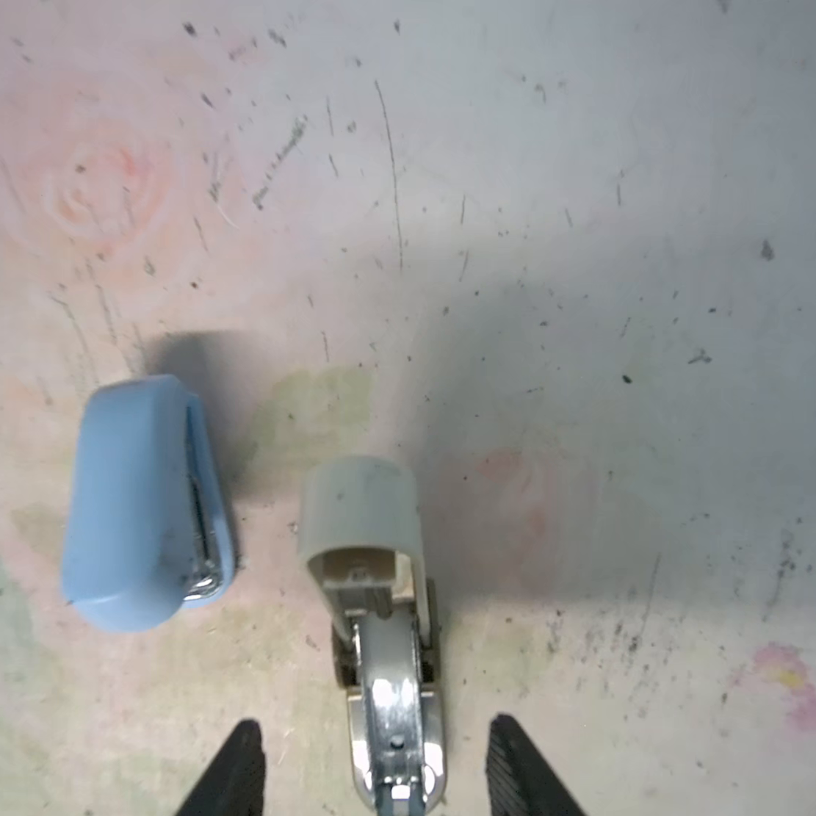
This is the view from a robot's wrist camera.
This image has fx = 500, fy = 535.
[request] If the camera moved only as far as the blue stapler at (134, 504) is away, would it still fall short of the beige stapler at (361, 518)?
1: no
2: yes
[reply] 1
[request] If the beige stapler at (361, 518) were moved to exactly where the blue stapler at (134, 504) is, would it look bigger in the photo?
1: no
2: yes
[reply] 1
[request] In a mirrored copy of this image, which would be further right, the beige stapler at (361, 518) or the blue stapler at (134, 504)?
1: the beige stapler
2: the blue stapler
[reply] 2
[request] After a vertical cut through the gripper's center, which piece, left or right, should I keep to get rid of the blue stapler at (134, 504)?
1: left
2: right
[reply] 2
